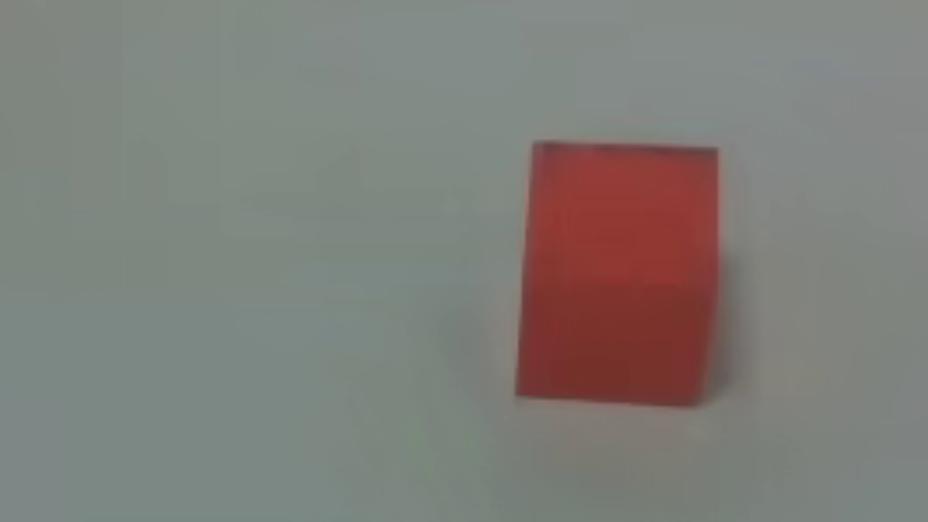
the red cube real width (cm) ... 4.0
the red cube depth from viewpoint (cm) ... 43.8
